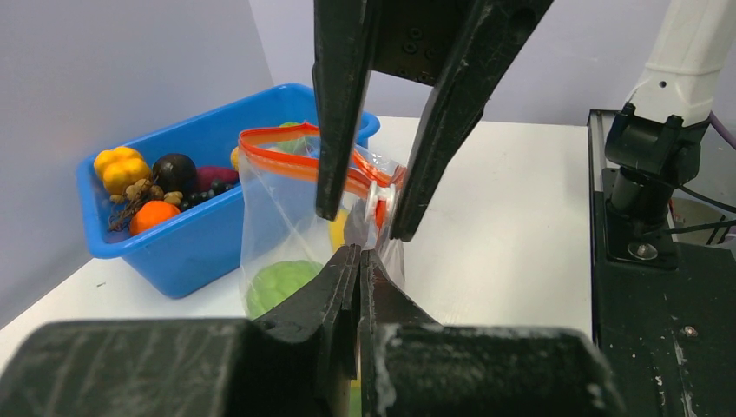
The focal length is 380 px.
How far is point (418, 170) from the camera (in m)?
0.129
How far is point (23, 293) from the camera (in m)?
0.542
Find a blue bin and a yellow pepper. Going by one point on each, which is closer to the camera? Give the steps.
Blue bin: pixel (182, 254), depth ~ 44.7 cm
Yellow pepper: pixel (121, 168), depth ~ 53.5 cm
Compare the depths: 44.7 < 53.5
Answer: blue bin
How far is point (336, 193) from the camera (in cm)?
13.2
